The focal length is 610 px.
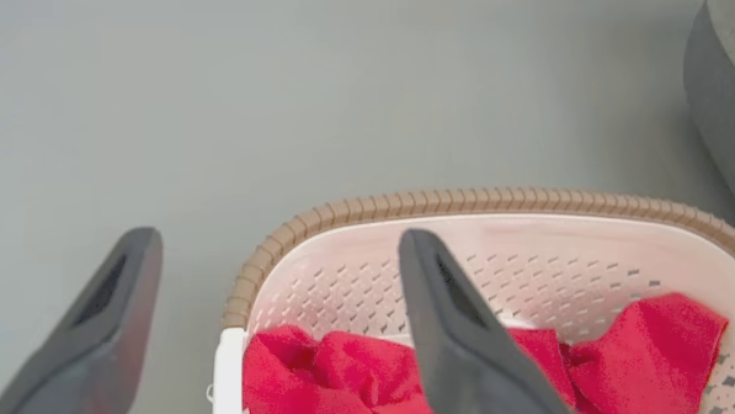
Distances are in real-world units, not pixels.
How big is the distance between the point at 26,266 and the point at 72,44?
7.36 inches

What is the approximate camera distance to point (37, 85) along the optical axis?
404 mm

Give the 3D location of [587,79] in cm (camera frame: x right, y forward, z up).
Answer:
(20.3, 60.8, 12.0)

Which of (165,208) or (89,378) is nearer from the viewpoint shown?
(89,378)

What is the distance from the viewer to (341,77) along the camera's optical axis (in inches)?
19.95

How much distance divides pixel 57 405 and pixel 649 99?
2.119 feet

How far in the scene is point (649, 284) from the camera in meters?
0.36

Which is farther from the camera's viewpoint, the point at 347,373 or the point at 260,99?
the point at 260,99

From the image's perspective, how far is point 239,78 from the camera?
471mm

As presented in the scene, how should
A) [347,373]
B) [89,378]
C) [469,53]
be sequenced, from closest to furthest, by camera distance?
[89,378] < [347,373] < [469,53]

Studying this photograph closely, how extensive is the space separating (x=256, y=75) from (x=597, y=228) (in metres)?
0.28

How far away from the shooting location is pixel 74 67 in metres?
0.42

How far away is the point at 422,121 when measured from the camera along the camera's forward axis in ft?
1.68

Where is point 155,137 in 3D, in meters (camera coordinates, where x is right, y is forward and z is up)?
(-0.153, 0.418, 0.051)

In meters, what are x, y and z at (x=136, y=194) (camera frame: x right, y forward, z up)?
(-0.157, 0.391, 0.009)

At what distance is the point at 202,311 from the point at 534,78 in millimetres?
380

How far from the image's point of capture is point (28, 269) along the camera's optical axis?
1.120 feet

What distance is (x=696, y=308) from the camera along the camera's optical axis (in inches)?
13.51

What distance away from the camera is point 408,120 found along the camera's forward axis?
0.51 metres

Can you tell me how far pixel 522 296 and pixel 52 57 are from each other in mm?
368

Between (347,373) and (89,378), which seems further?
(347,373)

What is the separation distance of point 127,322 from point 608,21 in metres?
0.68

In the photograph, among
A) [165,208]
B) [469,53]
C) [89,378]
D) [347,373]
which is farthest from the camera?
[469,53]
